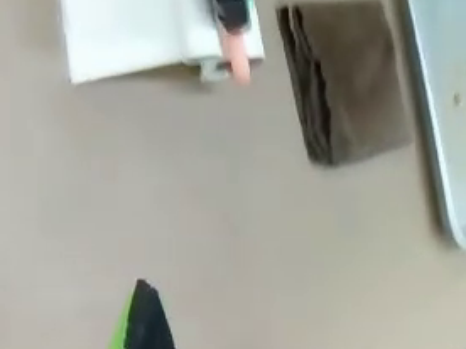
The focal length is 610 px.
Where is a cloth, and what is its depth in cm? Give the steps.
Location: (338, 42)
Endpoints: (330, 4), (363, 159)
Size in the image = √((363 - 330)² + (159 - 4)²) = 158 px
True size ≈ 16.3 cm
Depth = focal length · true size / size in the image = 610 · 16.3 / 158 = 62.9 cm
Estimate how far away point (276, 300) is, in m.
0.52
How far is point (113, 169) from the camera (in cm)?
42.3
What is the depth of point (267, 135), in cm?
54.2
